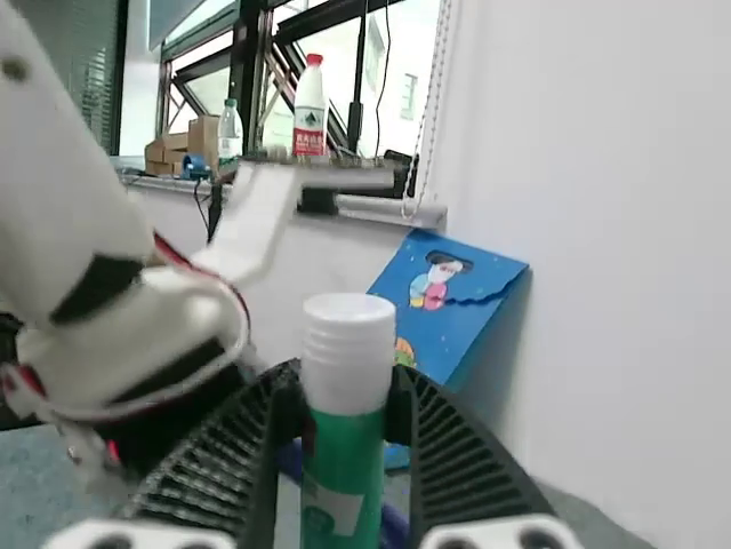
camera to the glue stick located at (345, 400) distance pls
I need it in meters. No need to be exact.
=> 0.12 m.
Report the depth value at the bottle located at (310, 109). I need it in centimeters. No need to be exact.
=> 95 cm.
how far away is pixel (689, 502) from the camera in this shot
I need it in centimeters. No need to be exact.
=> 42 cm.
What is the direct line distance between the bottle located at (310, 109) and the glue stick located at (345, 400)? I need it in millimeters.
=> 906 mm.
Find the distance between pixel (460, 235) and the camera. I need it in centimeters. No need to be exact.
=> 61 cm.
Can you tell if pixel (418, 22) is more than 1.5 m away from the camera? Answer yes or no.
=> No.
